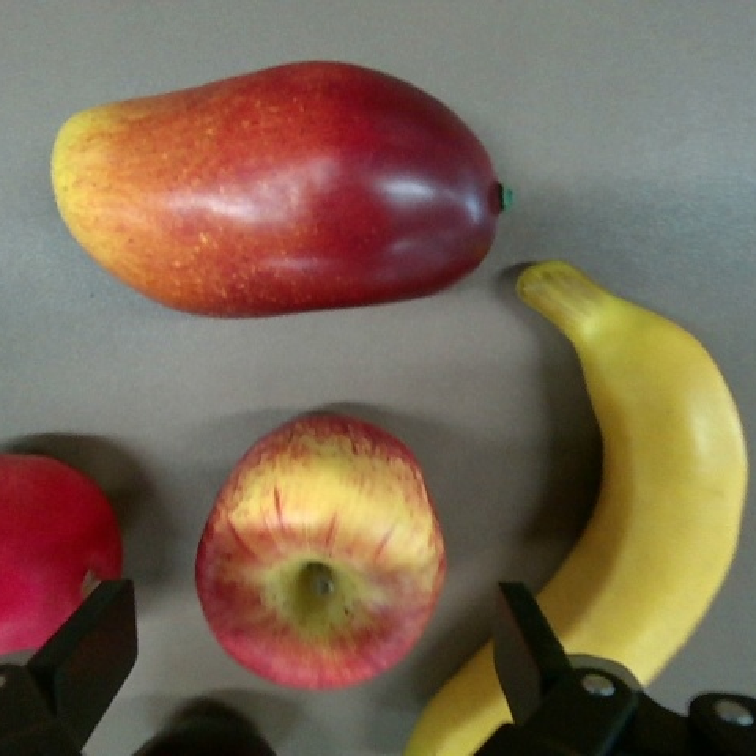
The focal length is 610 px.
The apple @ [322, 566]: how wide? 6.5 cm
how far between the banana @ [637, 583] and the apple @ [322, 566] 9.7 cm
